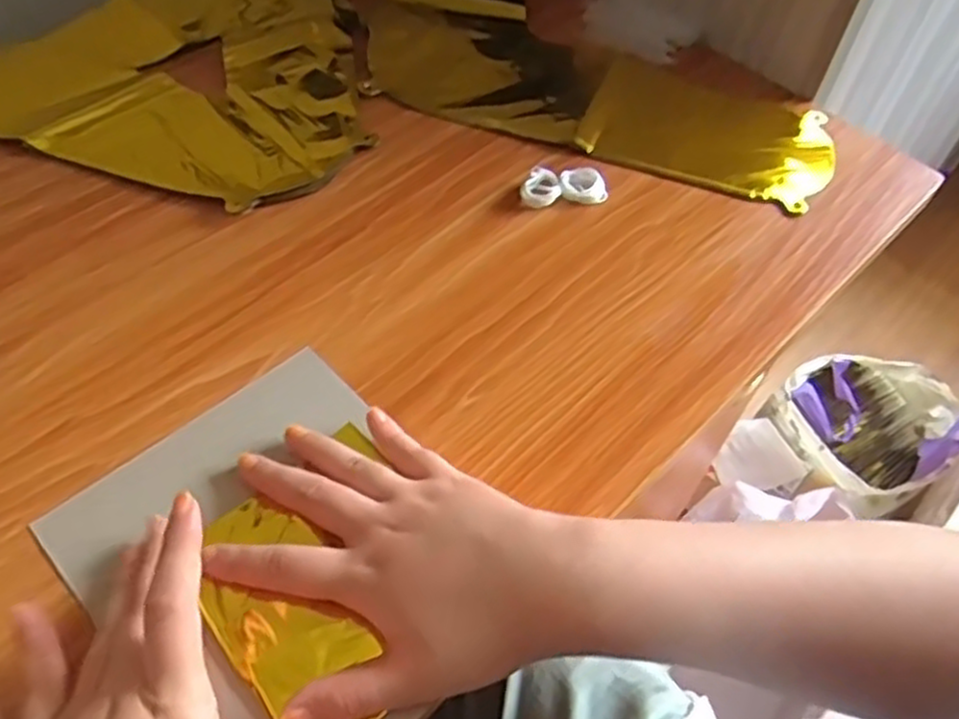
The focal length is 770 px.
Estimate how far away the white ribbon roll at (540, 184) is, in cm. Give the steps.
Opposite edges: (539, 165), (539, 209)
Real size: about 2.9 cm
Size in pixels = 209 - 165 = 44 px
Distance = focal length * real size / size in pixels = 770 * 2.9 / 44 = 50.8 cm
